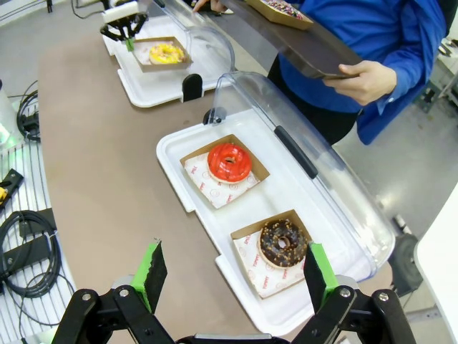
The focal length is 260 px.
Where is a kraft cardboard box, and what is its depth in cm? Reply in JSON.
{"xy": [269, 279], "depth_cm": 43.6}
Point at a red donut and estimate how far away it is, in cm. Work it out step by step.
Location: (230, 163)
Edge pixels: (207, 163), (251, 163)
Size in the image = 251 − 207 = 44 px
Physical size ≈ 8.9 cm
Distance from the camera = focal length × physical size / size in the image = 260 × 8.9 / 44 = 52.6 cm
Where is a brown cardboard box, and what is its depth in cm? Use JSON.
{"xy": [147, 67], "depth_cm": 59.6}
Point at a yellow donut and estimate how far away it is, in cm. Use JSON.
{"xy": [164, 53], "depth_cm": 64.3}
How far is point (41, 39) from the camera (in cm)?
191.2
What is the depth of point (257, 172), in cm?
53.3
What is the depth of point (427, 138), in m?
2.354
